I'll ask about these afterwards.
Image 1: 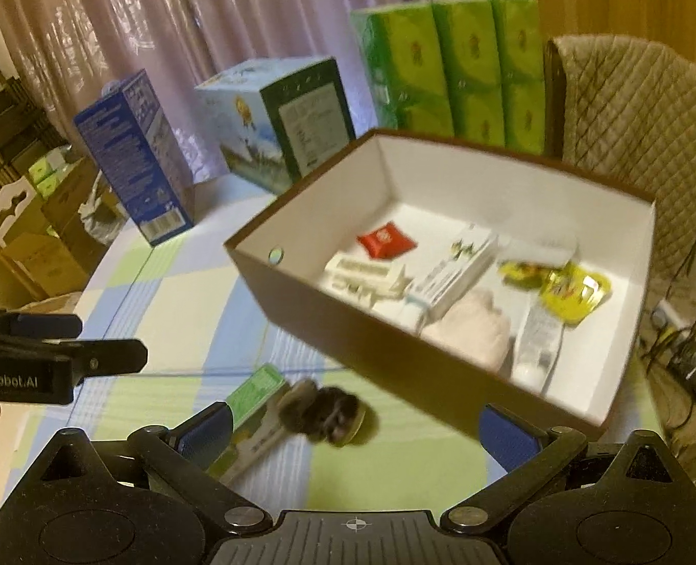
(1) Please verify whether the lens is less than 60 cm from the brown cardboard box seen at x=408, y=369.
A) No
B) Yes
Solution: B)
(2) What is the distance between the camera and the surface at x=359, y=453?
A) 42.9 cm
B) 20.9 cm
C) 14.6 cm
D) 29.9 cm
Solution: D)
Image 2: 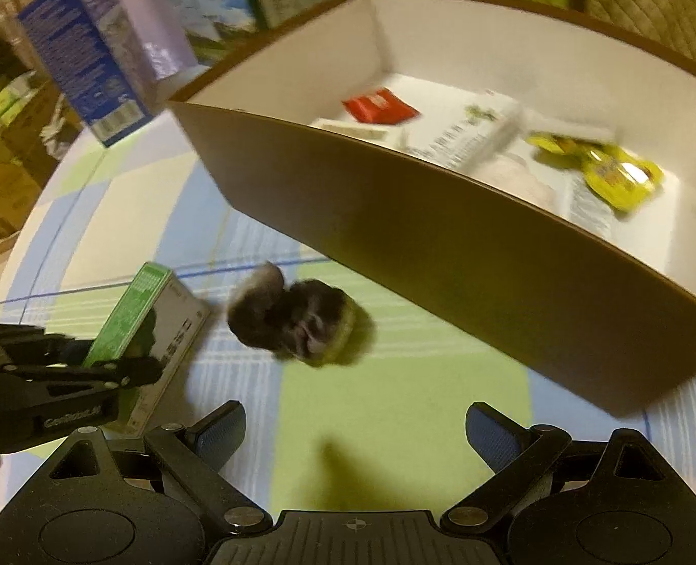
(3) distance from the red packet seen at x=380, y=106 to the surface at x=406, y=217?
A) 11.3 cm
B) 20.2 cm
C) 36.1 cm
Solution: B)
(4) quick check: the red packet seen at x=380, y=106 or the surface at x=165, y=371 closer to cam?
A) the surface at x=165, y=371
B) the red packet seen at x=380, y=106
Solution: A)
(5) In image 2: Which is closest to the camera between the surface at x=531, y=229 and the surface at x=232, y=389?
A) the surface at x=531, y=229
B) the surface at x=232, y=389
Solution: A)
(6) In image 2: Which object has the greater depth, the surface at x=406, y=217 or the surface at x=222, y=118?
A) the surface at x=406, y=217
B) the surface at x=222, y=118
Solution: B)
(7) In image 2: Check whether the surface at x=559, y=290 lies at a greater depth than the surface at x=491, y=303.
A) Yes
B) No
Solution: B)
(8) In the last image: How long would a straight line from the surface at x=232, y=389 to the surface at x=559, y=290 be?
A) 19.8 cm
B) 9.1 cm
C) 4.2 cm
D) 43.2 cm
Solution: A)
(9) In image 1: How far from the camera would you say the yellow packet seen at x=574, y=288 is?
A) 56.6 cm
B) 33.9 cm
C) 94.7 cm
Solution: B)
